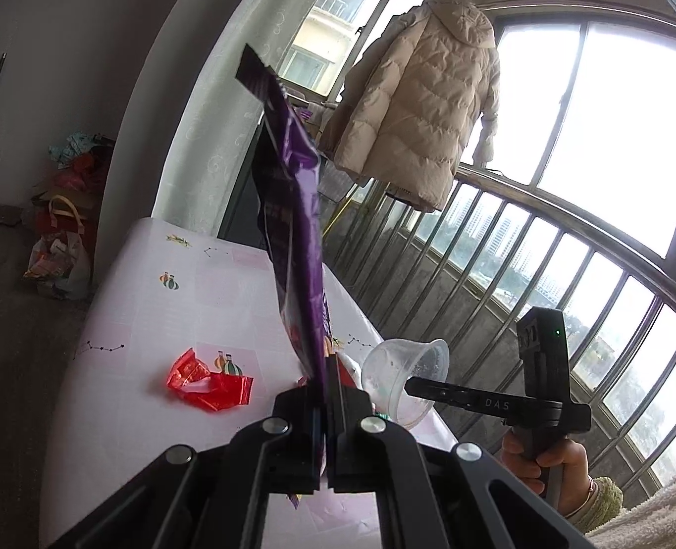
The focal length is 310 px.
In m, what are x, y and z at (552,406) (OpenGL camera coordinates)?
(0.178, -0.102, -0.185)

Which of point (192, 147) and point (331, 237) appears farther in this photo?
point (331, 237)

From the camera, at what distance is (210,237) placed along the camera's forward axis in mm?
762

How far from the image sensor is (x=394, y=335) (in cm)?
153.9

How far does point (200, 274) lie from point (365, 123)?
76.0 centimetres

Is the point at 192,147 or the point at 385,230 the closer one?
the point at 192,147

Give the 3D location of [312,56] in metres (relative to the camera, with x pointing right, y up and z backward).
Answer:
(-0.132, 1.400, -1.574)

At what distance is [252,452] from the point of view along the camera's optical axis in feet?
0.206

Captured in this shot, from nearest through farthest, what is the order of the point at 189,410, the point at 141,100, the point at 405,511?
the point at 405,511, the point at 189,410, the point at 141,100

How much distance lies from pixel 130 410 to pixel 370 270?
5.453ft

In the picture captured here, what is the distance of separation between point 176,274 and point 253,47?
78.2 centimetres

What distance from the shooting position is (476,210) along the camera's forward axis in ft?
4.052

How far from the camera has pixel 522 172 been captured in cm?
123.7

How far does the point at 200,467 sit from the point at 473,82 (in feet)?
4.436

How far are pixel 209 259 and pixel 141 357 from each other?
1.194ft

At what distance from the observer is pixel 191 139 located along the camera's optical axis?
831mm

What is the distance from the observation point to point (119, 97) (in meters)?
0.965

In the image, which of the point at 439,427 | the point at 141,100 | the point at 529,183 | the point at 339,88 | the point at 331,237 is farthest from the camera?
the point at 331,237

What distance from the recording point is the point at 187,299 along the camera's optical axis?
483 mm

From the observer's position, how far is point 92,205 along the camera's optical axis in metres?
0.903

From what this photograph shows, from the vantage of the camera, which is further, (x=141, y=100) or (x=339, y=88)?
(x=339, y=88)

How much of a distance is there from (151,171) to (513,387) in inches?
57.23

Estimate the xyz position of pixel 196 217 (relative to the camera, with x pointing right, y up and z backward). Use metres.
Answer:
(-0.499, 0.209, -0.990)
